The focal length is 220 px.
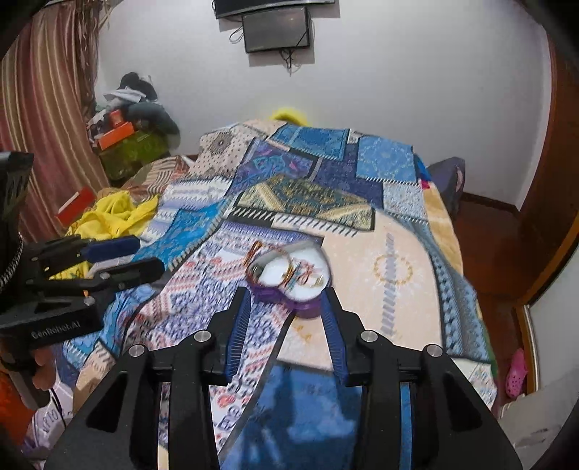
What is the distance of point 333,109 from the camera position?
1.203 metres

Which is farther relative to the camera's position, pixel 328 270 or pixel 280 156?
pixel 280 156

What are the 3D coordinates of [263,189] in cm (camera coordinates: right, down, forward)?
(-3.4, -9.2, 40.6)

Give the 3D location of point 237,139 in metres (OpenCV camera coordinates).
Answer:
(-0.135, -0.304, 0.625)

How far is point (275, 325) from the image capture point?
0.742ft

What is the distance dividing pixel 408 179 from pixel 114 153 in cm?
179.2

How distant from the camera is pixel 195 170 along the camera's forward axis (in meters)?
0.650

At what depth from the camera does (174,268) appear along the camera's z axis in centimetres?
28.3

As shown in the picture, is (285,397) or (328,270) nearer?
(285,397)

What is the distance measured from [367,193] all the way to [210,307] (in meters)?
0.488

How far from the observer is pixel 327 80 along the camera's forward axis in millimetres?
1075

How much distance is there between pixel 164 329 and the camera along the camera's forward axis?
0.209 m

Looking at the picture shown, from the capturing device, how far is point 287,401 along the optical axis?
0.157m

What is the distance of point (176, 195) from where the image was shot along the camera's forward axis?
60.5 centimetres

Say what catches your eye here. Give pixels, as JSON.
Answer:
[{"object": "screen", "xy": [276, 26]}, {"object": "pink shoe", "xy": [515, 368]}]

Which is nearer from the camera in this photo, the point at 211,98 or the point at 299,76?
the point at 299,76

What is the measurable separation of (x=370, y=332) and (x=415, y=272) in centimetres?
21.8

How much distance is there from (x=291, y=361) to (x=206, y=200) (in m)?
0.474
